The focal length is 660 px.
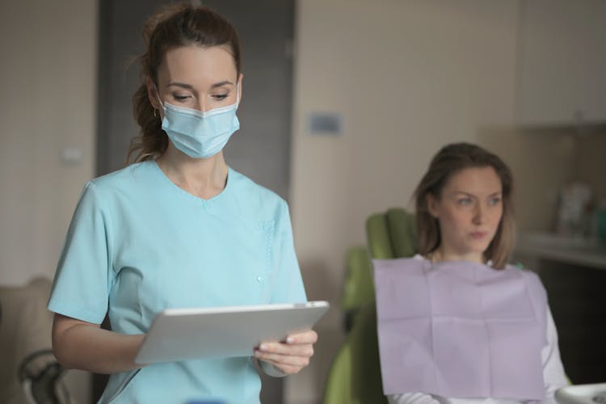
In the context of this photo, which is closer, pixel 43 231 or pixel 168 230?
pixel 168 230

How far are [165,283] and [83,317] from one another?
15cm

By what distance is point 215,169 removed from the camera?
1246 mm

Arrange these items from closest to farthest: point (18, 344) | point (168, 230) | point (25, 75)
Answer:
point (168, 230) → point (18, 344) → point (25, 75)

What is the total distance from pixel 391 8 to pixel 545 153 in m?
1.27

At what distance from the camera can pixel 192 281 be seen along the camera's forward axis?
3.75ft

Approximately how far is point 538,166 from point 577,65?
70cm

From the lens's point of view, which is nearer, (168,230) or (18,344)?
(168,230)

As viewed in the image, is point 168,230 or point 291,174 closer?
point 168,230

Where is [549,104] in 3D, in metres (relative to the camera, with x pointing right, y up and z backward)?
(1.31, 0.52, -3.50)

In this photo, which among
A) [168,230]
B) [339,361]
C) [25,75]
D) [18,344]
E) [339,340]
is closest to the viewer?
[168,230]

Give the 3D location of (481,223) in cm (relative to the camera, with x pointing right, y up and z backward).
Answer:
(50, -6, -184)

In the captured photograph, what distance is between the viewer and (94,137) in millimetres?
3023

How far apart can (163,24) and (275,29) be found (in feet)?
7.02

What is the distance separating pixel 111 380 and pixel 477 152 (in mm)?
1246

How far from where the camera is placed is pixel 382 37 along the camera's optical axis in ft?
11.3

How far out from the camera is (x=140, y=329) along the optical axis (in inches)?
44.3

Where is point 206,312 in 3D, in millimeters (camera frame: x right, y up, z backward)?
(-130, -148, -881)

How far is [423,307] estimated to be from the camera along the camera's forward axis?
182cm

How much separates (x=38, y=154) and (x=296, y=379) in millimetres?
1661

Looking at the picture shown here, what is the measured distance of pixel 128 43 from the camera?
300 centimetres

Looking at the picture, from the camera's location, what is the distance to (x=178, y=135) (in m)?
1.17

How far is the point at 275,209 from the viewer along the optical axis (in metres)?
1.30
